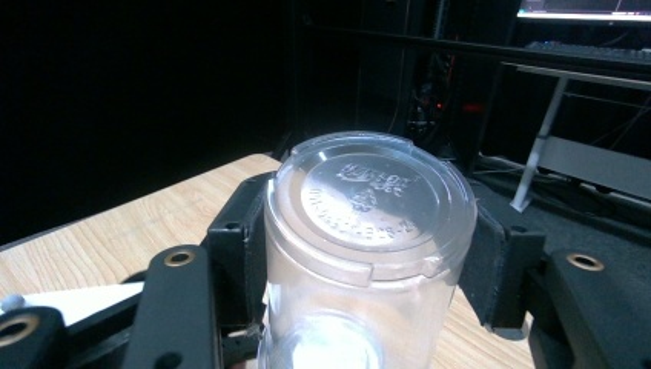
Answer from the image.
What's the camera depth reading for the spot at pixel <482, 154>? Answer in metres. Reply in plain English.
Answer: It's about 2.01 metres away.
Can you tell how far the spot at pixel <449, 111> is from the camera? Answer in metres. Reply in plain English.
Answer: Estimated at 1.97 metres.
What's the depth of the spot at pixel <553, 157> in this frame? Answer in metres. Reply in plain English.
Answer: It's 1.43 metres away.
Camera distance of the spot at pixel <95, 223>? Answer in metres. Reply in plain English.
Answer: Around 0.51 metres.
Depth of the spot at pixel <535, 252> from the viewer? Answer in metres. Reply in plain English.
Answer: 0.07 metres or so.
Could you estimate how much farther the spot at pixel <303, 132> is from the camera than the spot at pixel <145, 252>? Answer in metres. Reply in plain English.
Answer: 1.13 metres, approximately.
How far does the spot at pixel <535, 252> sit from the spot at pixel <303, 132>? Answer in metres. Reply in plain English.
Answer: About 1.54 metres apart.
